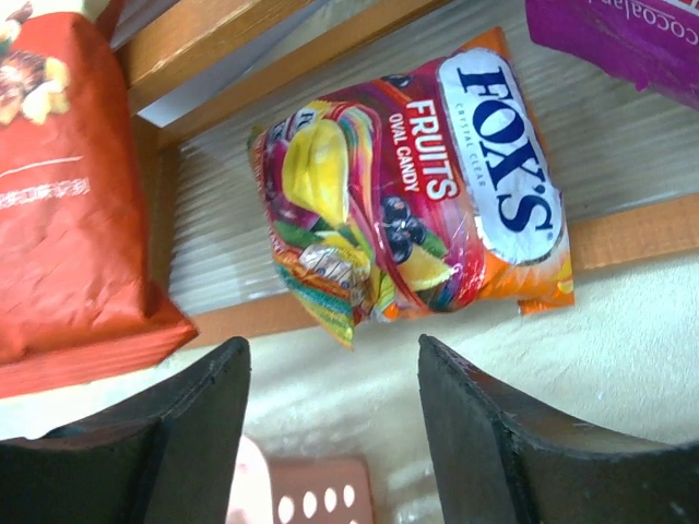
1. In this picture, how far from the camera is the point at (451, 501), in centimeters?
10.5 centimeters.
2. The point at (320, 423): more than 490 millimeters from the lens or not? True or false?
False.
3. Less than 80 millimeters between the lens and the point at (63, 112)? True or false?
False.
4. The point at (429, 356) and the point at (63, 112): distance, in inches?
4.4 inches.
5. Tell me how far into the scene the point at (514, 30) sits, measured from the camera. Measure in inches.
10.0 inches.
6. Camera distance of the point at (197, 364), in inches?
4.5 inches.
